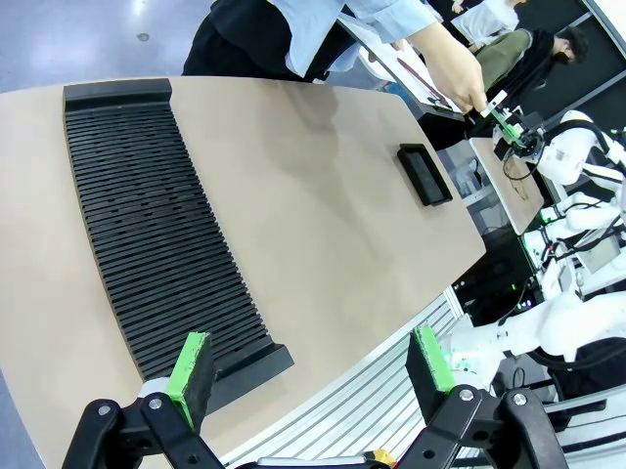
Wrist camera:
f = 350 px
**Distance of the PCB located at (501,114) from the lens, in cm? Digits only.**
63.9

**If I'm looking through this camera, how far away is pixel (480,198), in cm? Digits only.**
189.1

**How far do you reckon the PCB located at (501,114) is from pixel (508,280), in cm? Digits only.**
154.2

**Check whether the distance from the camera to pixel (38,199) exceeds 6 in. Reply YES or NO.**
YES

